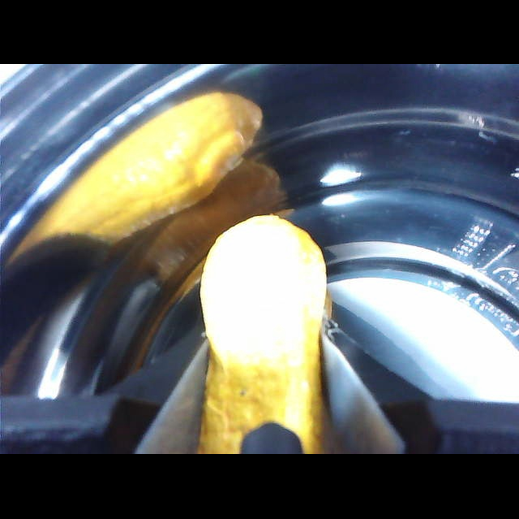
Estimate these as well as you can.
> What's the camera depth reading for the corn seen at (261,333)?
Its depth is about 10.3 centimeters.
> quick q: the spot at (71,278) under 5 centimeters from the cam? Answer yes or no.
no
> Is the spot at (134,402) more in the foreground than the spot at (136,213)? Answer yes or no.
yes
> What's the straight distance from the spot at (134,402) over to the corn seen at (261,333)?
That's roughly 4.1 centimeters.
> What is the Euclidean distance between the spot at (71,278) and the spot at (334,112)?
Looks like 9.2 centimeters.
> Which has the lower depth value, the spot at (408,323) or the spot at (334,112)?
It looks like the spot at (334,112) is nearer.
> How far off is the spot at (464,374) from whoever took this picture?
About 15.2 centimeters.
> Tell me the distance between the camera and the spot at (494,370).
Close to 15.1 centimeters.
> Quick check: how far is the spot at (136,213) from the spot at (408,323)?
Just about 11.9 centimeters.
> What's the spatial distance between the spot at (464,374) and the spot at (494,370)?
About 1.2 centimeters.
